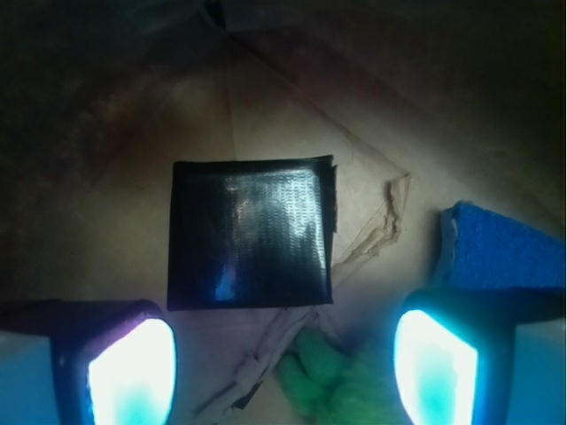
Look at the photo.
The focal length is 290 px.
**Question:** So how far away from us is the green plush toy in this picture? Round it.
**Answer:** 8 cm.

**Question:** What distance separates the black box from the camera? Round it.
**Answer:** 8 cm.

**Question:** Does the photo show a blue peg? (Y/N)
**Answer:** N.

**Question:** Please report the distance between the lens and the spot at x=104, y=112. Round it.
**Answer:** 10 cm.

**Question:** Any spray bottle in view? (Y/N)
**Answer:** N.

